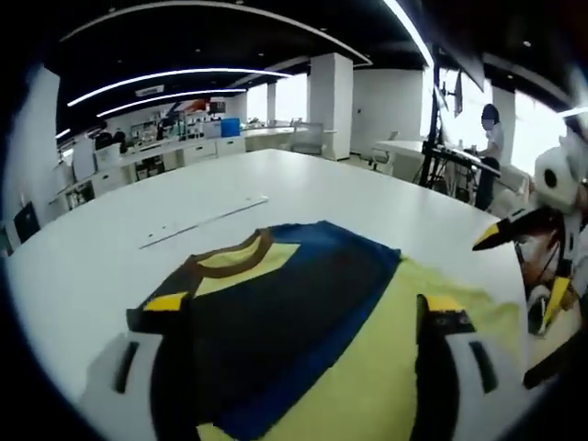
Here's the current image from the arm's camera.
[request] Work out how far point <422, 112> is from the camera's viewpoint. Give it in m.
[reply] 3.371 metres
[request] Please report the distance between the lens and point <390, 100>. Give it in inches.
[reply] 148.2 inches
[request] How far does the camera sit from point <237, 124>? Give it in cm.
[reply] 223.5 centimetres
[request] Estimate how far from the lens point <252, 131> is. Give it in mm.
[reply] 3038 millimetres
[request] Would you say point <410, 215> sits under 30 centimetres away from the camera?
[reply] no
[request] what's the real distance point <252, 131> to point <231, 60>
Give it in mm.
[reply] 2757 millimetres
